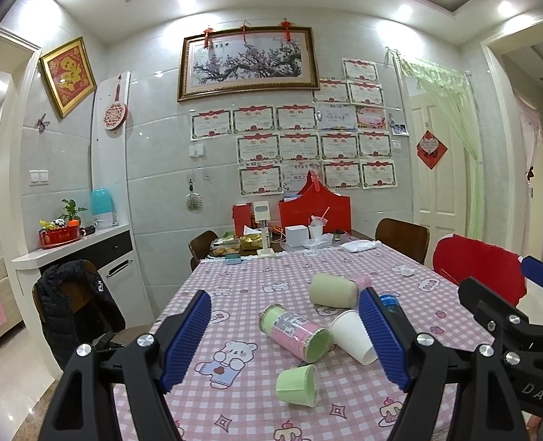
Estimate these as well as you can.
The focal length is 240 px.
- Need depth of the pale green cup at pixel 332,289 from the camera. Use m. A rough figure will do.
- Estimated at 0.50m.
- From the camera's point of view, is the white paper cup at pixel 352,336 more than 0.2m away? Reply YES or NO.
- YES.
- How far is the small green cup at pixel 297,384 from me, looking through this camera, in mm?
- 243mm from the camera.
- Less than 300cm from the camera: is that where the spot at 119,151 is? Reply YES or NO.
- YES.
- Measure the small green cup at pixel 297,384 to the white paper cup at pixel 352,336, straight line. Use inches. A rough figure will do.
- Estimated: 5in.
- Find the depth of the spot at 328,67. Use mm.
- It's about 1385mm away.
